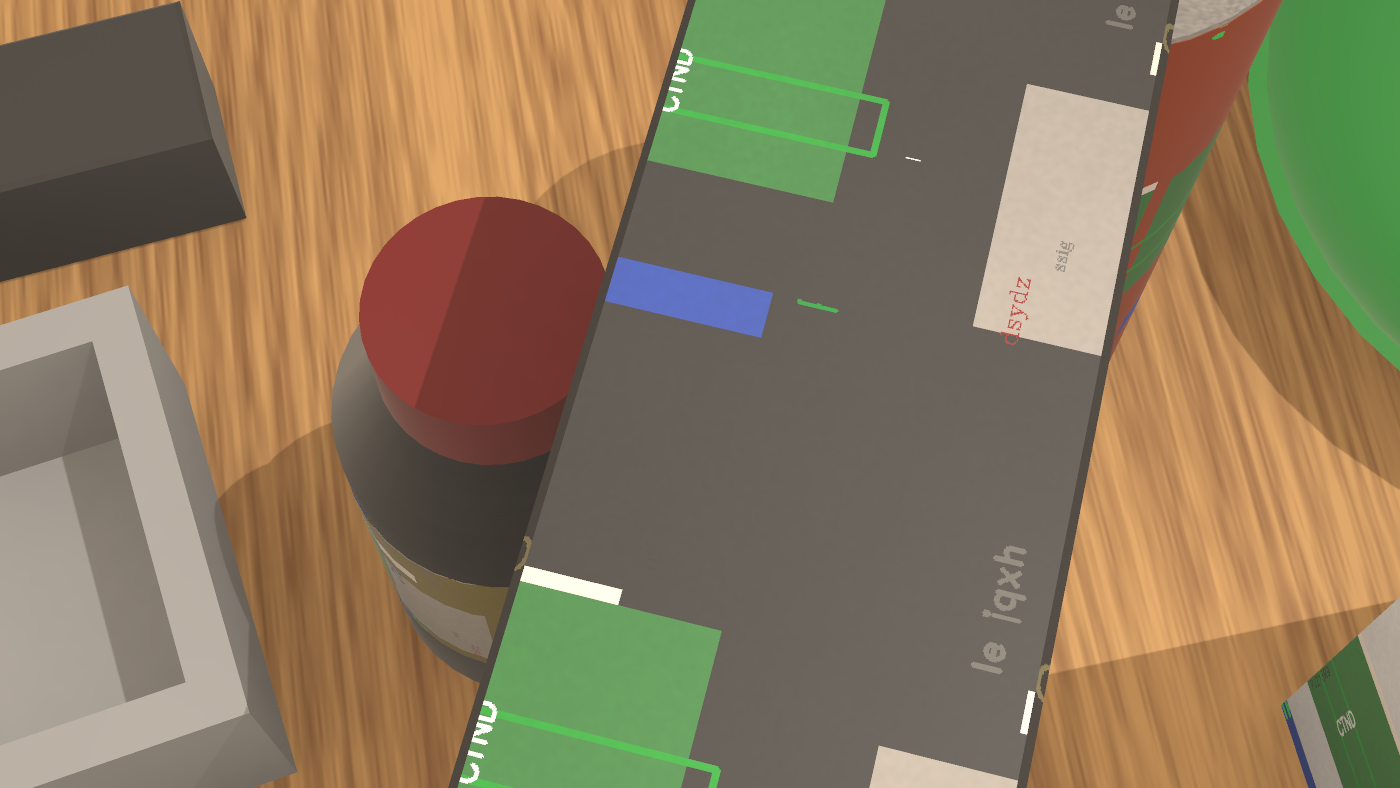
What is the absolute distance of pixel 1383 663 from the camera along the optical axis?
0.275 metres

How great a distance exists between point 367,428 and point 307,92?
12.2 cm

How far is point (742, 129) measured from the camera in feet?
0.559

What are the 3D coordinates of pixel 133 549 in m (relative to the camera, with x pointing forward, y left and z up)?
(0.325, 0.090, -0.025)

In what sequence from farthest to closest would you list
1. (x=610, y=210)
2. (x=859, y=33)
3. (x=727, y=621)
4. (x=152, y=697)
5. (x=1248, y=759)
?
(x=610, y=210)
(x=1248, y=759)
(x=152, y=697)
(x=859, y=33)
(x=727, y=621)

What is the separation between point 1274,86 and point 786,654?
0.709 ft

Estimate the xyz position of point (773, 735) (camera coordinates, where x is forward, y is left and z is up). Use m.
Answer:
(0.151, -0.005, -0.025)

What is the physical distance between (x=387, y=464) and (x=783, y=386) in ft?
0.347

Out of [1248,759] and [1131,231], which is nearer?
[1131,231]

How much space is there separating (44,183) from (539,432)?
0.402 ft

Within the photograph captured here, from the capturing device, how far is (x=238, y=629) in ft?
0.982

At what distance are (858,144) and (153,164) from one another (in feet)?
0.614

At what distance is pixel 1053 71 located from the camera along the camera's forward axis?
17.3 centimetres

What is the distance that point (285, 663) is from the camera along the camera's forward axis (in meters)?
0.321

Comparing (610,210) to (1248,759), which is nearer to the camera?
(1248,759)

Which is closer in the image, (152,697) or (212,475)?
(152,697)

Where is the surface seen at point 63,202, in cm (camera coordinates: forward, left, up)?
(32.9, 10.3, 3.1)

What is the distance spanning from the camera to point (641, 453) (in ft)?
0.522

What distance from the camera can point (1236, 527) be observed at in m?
0.331

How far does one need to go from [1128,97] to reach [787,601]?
0.174 ft

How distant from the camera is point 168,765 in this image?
288 mm

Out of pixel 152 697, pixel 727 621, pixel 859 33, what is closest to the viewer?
pixel 727 621

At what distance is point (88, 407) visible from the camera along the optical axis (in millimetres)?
319
